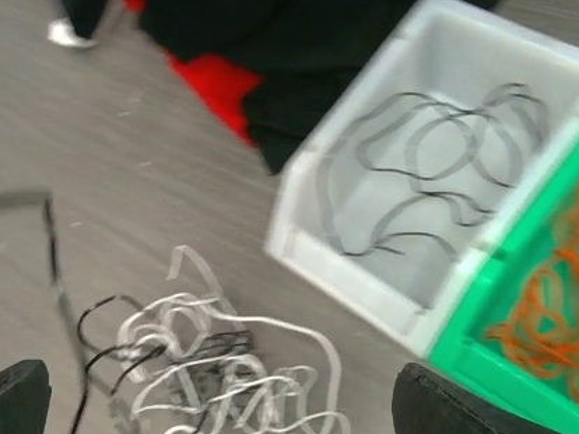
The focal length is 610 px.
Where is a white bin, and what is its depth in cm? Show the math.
Position in the image: (455, 53)
Endpoints: (331, 294), (523, 28)
Size in pixels = √((523 - 331)² + (294 - 28)²) = 328 px
Actual size ≈ 18.4 cm
Depth = focal length · actual size / size in pixels = 610 · 18.4 / 328 = 34.2 cm
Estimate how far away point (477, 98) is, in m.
0.398
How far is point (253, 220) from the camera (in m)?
0.437
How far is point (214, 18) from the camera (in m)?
0.381
